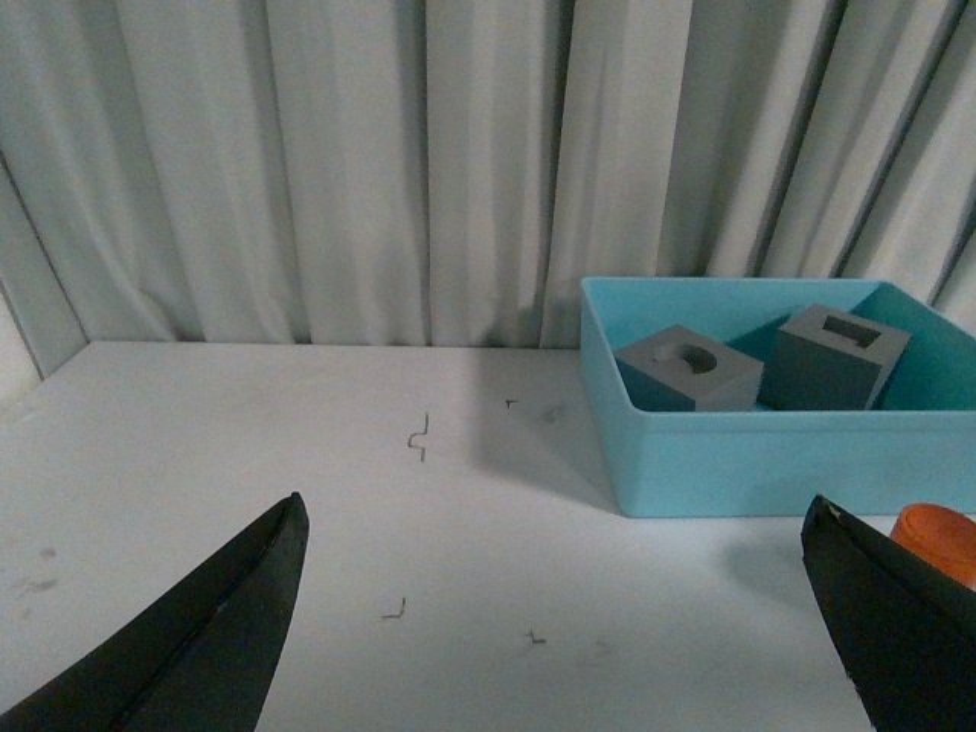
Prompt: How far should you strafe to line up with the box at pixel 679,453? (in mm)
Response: 125 mm to the right, more or less.

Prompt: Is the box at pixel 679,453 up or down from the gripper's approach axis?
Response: Go down.

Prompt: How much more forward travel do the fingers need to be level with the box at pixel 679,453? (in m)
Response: 0.26 m along the approach axis.

